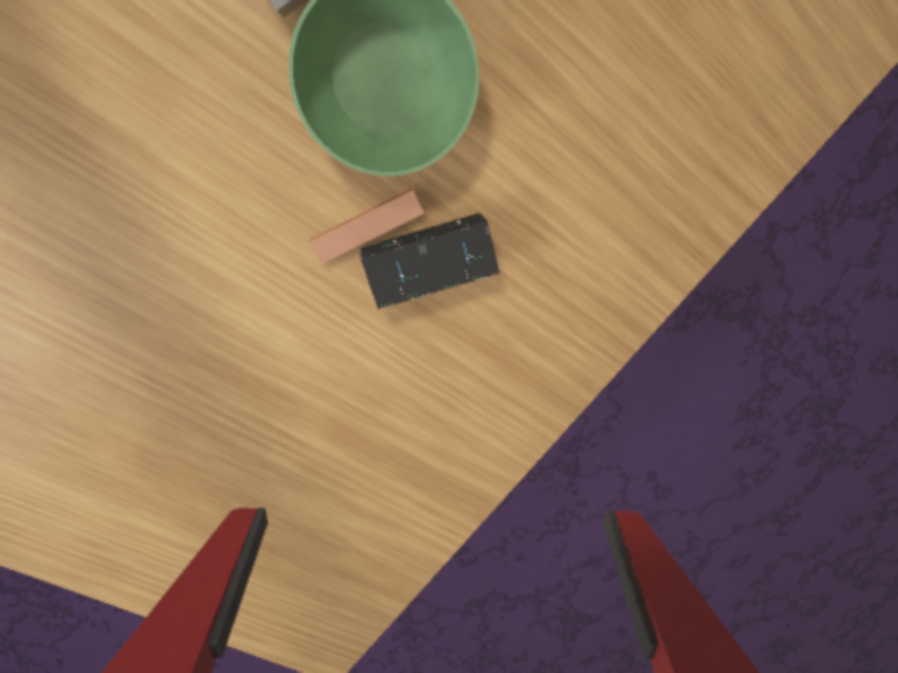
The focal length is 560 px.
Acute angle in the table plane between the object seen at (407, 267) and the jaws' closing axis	16 degrees
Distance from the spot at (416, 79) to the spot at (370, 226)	112 millimetres
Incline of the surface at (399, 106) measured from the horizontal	0 degrees
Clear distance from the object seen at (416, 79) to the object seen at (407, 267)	54 millimetres
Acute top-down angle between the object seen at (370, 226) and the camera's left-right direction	25 degrees
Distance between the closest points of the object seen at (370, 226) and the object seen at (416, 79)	28 millimetres
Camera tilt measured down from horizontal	65 degrees
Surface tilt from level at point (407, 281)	0 degrees
